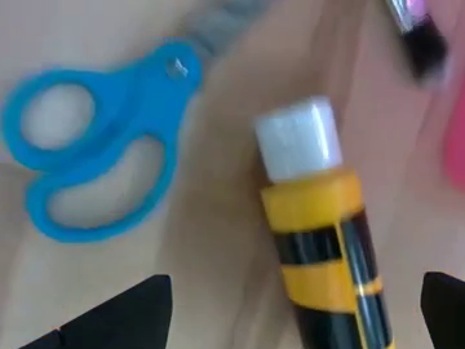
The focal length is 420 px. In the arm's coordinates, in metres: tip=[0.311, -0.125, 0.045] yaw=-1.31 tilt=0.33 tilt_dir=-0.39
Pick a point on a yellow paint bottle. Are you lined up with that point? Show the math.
Yellow paint bottle: at (327, 286)
Going straight down, the gripper lands at: (260, 254)
Gap right in the image ~ 0.017 m
Gap up in the image ~ -0.006 m
Image right, in the arm's axes = (cos(yaw), sin(yaw)) = (cos(-1.31), sin(-1.31)) = (0.258, -0.966)
Image up, in the arm's axes = (-sin(yaw), cos(yaw)) = (0.966, 0.258)
Move = gap right * image right + gap up * image up = 0.017 * (0.258, -0.966) + (-0.006) * (0.966, 0.258) = (-0.001, -0.018) m
Goal = tip + move = (0.311, -0.125) + (-0.001, -0.018) = (0.310, -0.143) m
Length of the move = sqrt((-0.001)**2 + (-0.018)**2) = 0.018 m
Lined up (within 0.02 m)? 0.018 < 0.02, so yes
